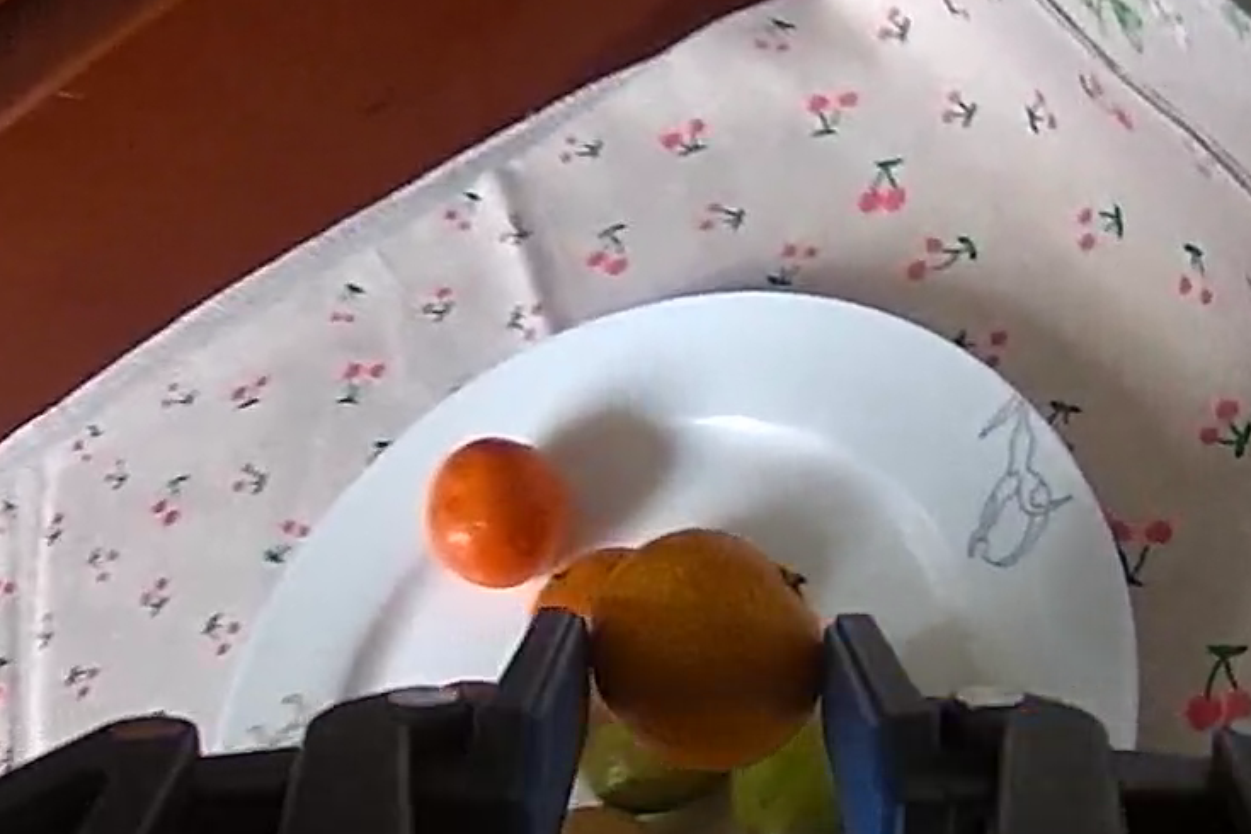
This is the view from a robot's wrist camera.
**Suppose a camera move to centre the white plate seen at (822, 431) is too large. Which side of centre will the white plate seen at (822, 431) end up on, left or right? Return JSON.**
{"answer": "left"}

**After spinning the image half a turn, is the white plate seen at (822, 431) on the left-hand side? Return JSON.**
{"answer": "yes"}

